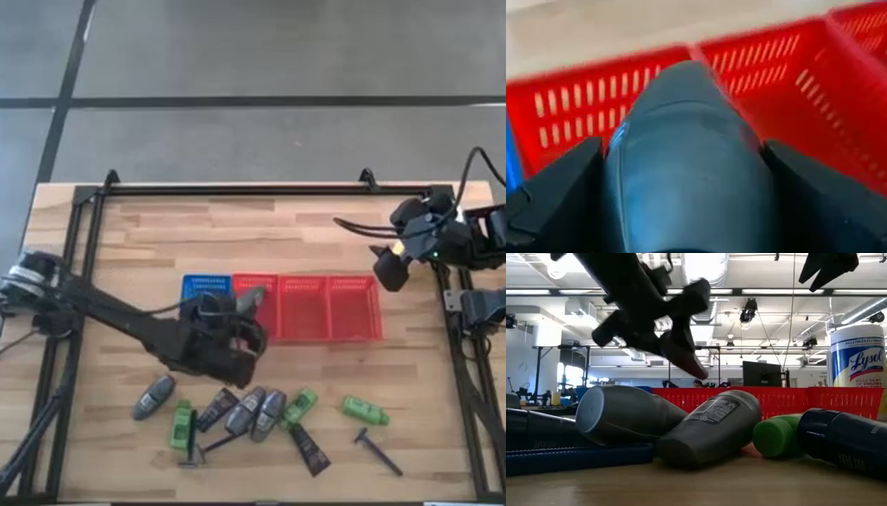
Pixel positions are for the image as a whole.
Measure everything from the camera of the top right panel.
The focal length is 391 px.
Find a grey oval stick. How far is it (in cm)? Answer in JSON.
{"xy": [685, 167], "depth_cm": 7.8}
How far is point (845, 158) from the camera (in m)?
0.268
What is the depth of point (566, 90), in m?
0.204
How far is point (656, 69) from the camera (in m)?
0.224
